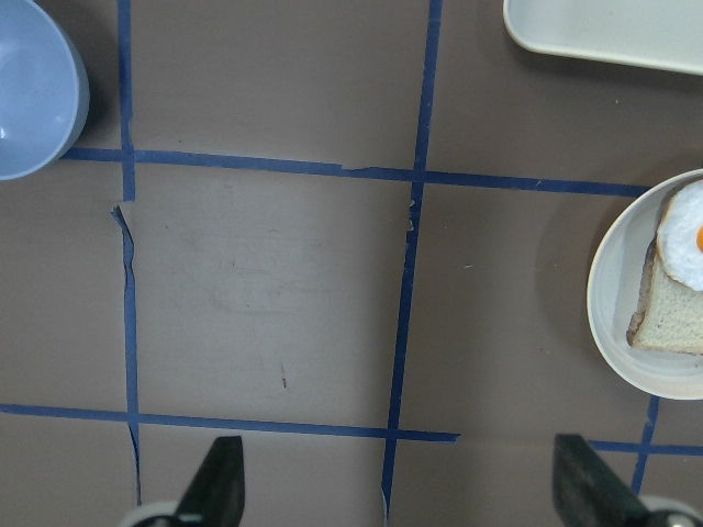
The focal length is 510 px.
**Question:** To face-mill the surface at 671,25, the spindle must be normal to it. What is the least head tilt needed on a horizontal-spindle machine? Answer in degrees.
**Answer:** 90

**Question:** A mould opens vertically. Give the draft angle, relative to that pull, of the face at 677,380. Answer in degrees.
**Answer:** 56

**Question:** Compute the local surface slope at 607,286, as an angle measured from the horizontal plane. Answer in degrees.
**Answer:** 23

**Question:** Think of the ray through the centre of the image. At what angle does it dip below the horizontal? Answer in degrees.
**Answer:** 77

